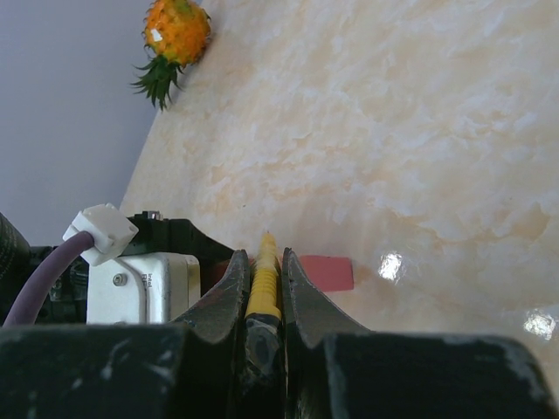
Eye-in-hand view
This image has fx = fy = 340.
Measured in 3D, the distance from the surface at <172, 299> to the surface at <238, 37> is 19.2 in.
The distance from the camera to the surface at <238, 37> is 20.7 in.
For the surface at <325, 298> versus the surface at <111, 104>, the deeper object is the surface at <111, 104>.
Looking at the surface at <172, 299> and the surface at <75, 187>, the camera sits closer to the surface at <172, 299>.
The z-distance from the camera to the surface at <326, 230> is 11.6 in.
